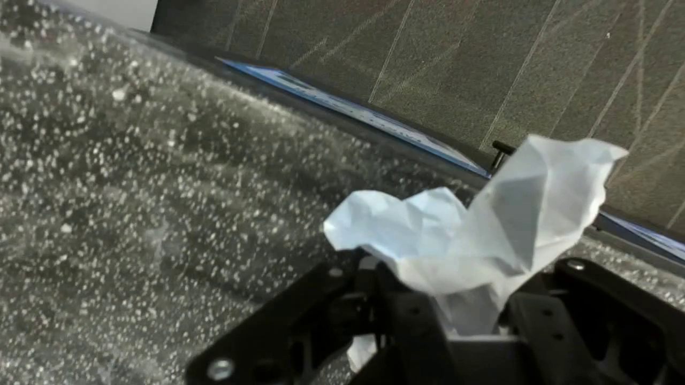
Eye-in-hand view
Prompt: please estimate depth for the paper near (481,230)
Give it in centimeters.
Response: 12.4 cm.

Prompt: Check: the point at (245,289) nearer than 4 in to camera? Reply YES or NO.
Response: NO.

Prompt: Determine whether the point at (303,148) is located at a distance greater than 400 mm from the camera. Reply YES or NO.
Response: NO.

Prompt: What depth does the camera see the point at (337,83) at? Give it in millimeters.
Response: Somewhere near 972 mm.

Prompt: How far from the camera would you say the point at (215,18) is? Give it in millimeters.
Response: Close to 958 mm.

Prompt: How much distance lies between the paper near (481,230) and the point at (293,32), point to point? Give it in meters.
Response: Roughly 0.935 m.

